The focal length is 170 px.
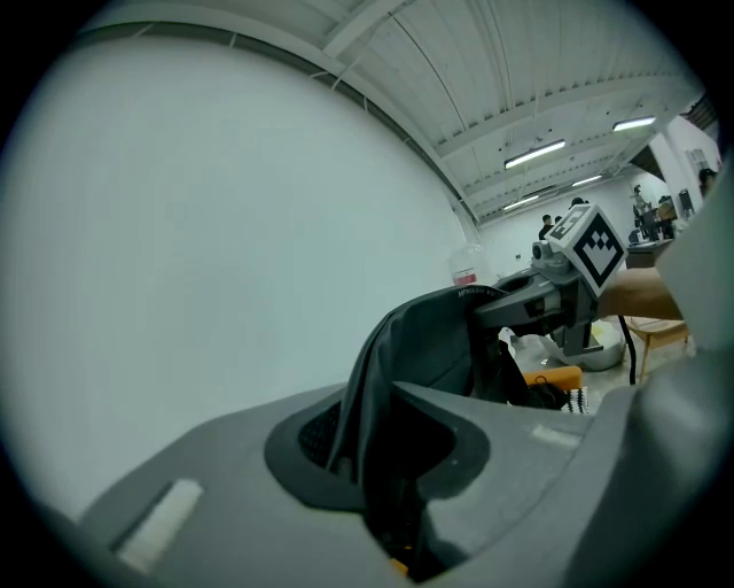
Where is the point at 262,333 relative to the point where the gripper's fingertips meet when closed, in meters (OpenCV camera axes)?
(-0.206, 0.016, 0.180)

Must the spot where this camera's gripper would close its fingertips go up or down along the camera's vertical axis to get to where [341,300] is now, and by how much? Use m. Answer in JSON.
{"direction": "up", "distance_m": 0.044}

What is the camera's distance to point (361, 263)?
0.532 metres

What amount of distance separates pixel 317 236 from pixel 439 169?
8.667 feet

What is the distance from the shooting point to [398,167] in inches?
41.17

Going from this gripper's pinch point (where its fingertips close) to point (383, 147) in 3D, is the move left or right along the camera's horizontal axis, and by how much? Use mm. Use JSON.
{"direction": "right", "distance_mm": 98}

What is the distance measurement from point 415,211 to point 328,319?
935mm

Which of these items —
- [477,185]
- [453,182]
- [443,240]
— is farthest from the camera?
[477,185]

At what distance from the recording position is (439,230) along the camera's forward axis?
1303 millimetres

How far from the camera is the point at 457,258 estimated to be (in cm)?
116.1

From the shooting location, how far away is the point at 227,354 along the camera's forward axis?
0.238 metres

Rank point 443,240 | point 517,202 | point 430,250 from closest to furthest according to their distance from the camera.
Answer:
point 430,250
point 443,240
point 517,202

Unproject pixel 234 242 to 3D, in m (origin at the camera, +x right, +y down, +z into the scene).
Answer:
(-0.262, -0.106, 0.281)

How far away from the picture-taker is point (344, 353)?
1.345ft

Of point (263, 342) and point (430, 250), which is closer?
point (263, 342)

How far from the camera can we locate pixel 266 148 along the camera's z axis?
36.0 cm

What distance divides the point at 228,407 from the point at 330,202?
22.38 inches

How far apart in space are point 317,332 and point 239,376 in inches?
7.07

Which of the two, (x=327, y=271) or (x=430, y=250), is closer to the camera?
(x=327, y=271)

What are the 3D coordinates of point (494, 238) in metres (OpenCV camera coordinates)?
(4.481, -2.073, 5.160)

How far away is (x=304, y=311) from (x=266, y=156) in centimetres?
44.1

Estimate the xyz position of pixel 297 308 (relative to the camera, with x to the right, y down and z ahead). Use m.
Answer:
(-0.151, 0.025, 0.354)

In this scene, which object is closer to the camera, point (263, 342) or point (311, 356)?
point (263, 342)

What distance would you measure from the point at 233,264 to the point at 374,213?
1.797 ft

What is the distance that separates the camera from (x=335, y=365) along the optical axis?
0.385 m

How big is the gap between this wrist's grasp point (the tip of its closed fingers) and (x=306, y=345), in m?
0.281

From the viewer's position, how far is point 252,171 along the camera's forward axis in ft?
1.069
